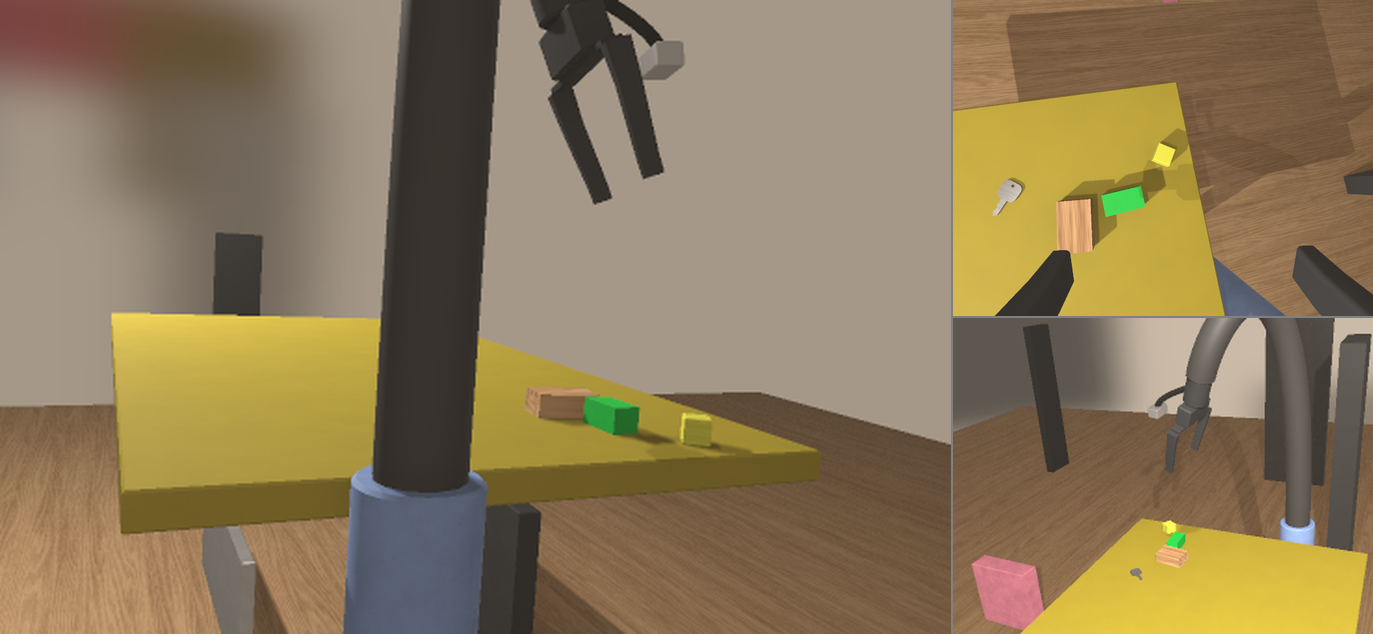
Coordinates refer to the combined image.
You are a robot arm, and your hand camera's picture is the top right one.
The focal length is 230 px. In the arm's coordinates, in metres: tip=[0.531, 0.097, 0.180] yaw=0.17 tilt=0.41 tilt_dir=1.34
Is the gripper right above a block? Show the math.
Block: pixel (1123, 200)
Spot straight below the gripper: (1142, 209)
Gap right in the image ~ -0.027 m
Gap up in the image ~ 0.014 m
Image right, in the arm's axes = (cos(yaw), sin(yaw)) = (cos(0.17), sin(0.17)) = (0.986, 0.169)
Image up, in the arm's axes = (-sin(yaw), cos(yaw)) = (-0.169, 0.986)
Move = gap right * image right + gap up * image up = -0.027 * (0.986, 0.169) + 0.014 * (-0.169, 0.986) = (-0.029, 0.009) m
Goal = tip + move = (0.531, 0.097) + (-0.029, 0.009) = (0.502, 0.106) m
Distance to move = sqrt((-0.029)**2 + 0.009**2) = 0.030 m
Lined up (within 0.02 m)? 0.030 >= 0.02, so no
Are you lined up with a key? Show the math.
Key: pixel (1007, 194)
Spot straight below the gripper: (1142, 209)
Gap right in the image ~ -0.178 m
Gap up in the image ~ 0.025 m
Image right, in the arm's axes = (cos(yaw), sin(yaw)) = (cos(0.17), sin(0.17)) = (0.986, 0.169)
Image up, in the arm's axes = (-sin(yaw), cos(yaw)) = (-0.169, 0.986)
Move = gap right * image right + gap up * image up = -0.178 * (0.986, 0.169) + 0.025 * (-0.169, 0.986) = (-0.180, -0.005) m
Goal = tip + move = (0.531, 0.097) + (-0.180, -0.005) = (0.351, 0.092) m
Distance to move = sqrt((-0.180)**2 + (-0.005)**2) = 0.180 m
Lined up (within 0.02 m)? 0.180 >= 0.02, so no
